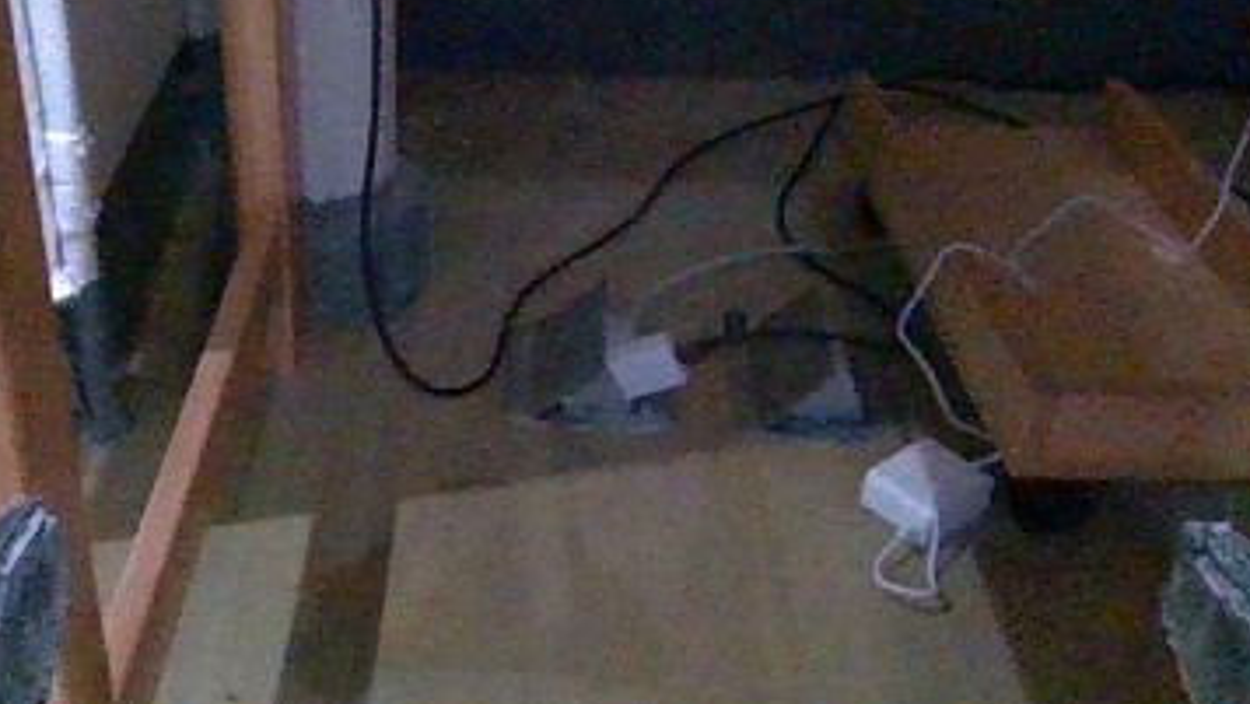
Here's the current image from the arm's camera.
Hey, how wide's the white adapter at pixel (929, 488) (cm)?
6.2 centimetres
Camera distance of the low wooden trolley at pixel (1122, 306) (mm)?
916 millimetres
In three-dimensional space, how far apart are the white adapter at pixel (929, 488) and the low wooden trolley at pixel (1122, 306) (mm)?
184 millimetres
